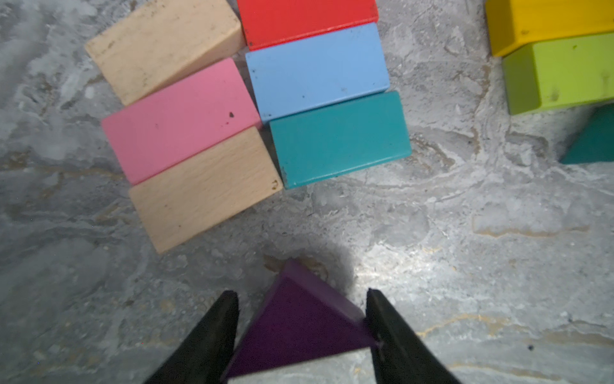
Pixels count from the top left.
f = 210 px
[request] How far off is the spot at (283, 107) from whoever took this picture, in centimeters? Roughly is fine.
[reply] About 10 cm
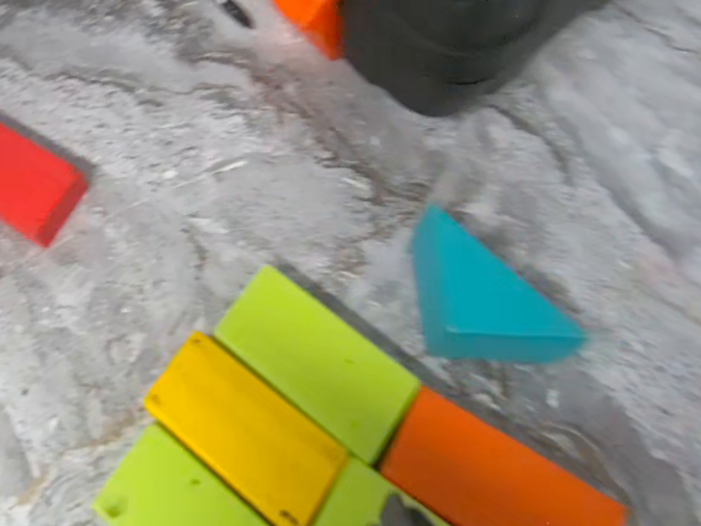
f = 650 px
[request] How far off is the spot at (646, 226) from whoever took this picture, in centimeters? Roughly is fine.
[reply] About 27 cm
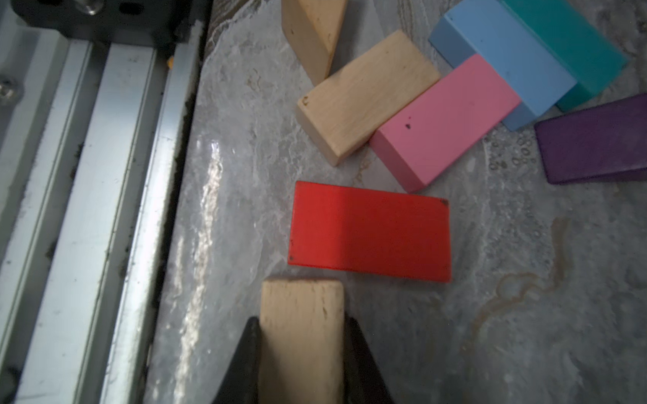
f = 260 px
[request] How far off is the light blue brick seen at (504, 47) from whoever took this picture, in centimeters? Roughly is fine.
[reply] About 12 cm
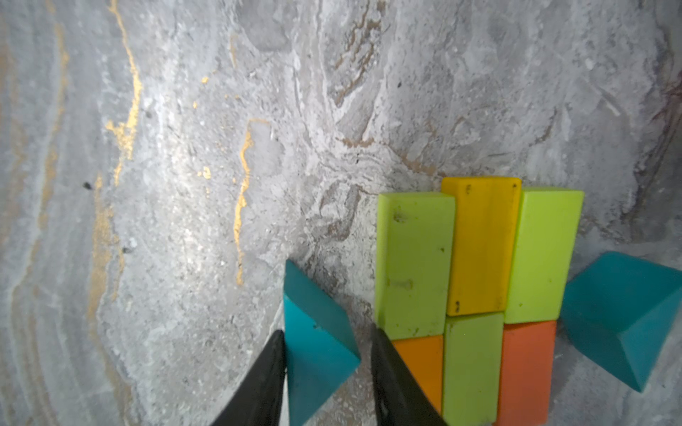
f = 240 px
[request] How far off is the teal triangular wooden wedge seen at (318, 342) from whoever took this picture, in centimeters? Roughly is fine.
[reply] About 9 cm
